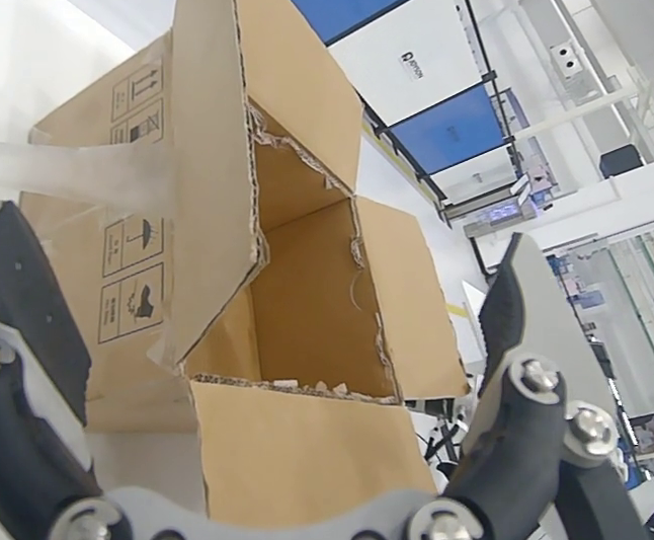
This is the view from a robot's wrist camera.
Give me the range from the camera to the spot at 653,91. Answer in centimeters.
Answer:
696.0 centimeters
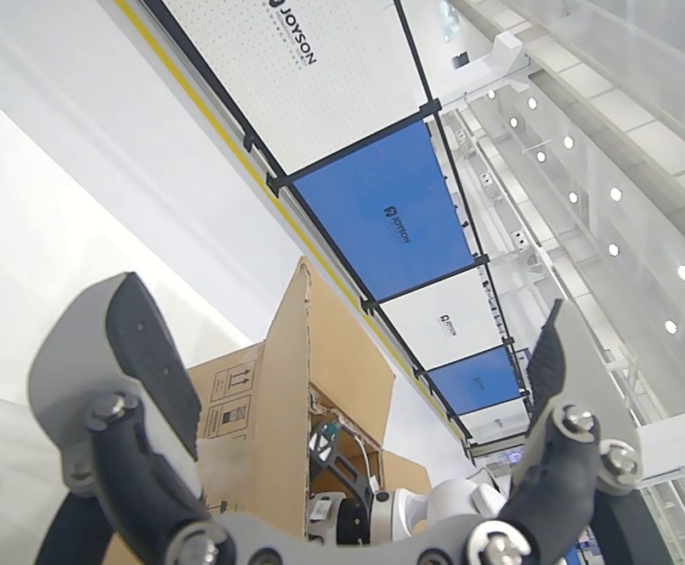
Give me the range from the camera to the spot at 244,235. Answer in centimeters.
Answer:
209.6 centimeters
